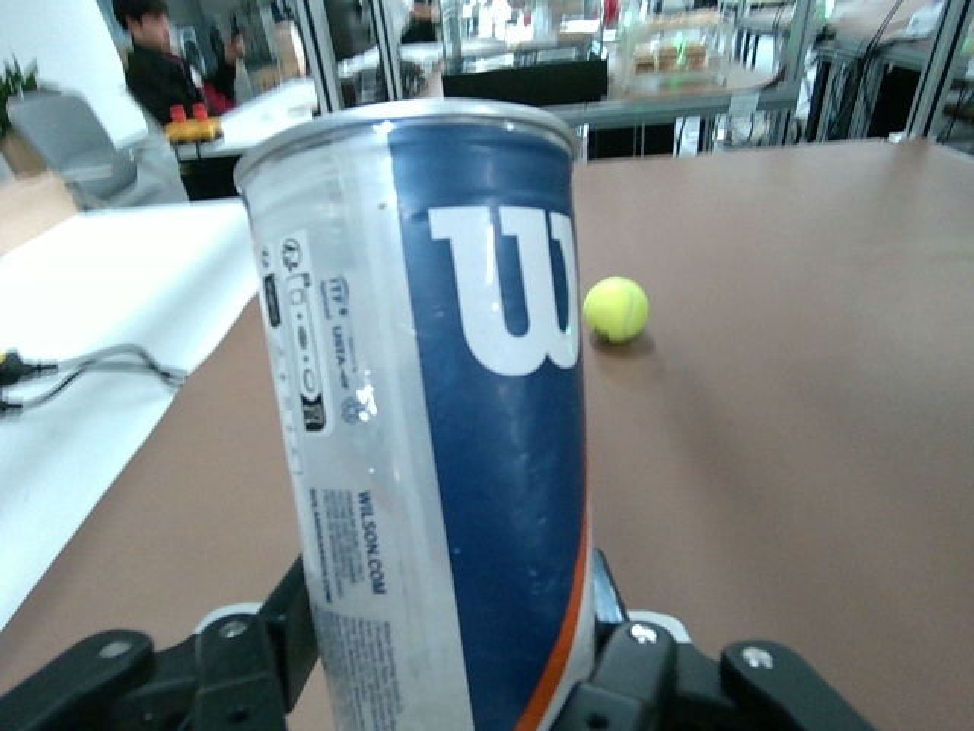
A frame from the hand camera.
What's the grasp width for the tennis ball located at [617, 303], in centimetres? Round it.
7 centimeters.
